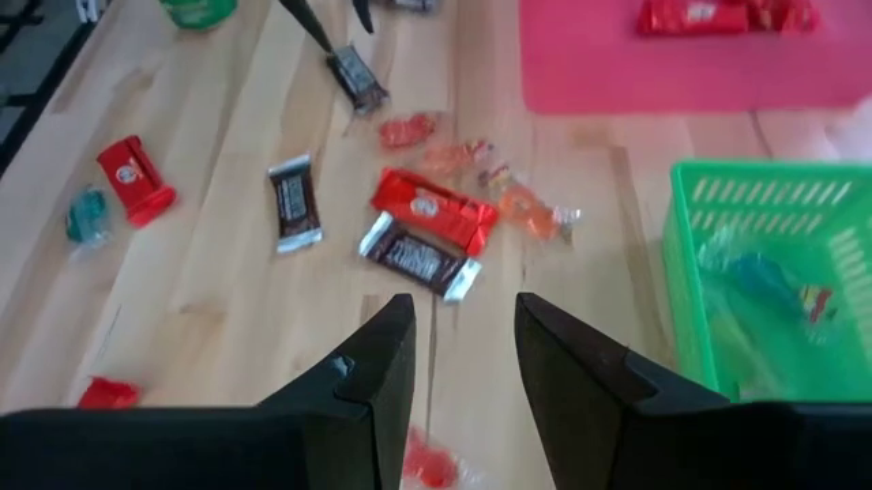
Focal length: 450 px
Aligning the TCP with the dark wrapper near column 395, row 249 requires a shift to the left.
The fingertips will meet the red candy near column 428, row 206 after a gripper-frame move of 1.5 centimetres to the left, 2.3 centimetres down and 18.3 centimetres forward.
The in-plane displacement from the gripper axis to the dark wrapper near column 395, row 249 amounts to 3.5 centimetres to the left and 4.8 centimetres down.
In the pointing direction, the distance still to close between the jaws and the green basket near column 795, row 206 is 13.9 centimetres.
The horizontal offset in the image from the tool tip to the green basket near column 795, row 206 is 18.8 centimetres to the right.
